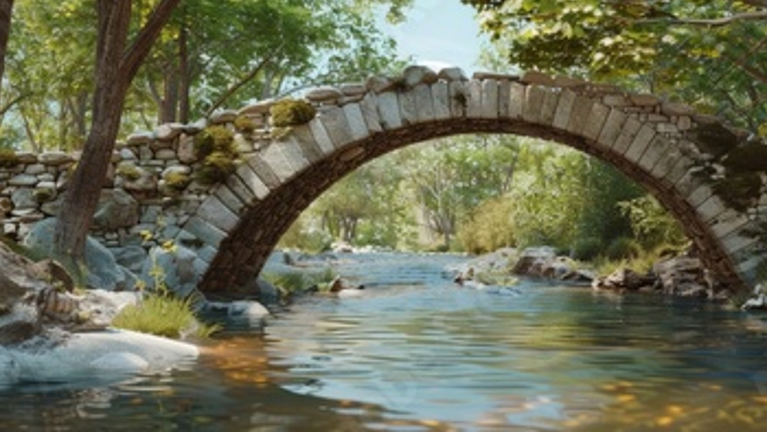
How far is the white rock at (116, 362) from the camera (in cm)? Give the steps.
Edges: (90, 362), (150, 365)
Physical size ≈ 35.6 cm
Size in pixels = √((150 - 90)² + (365 - 362)²) = 60 px
Focal length ≈ 1000 px
Distance from the camera = focal length · physical size / size in pixels = 1000 · 35.6 / 60 = 593.3 cm
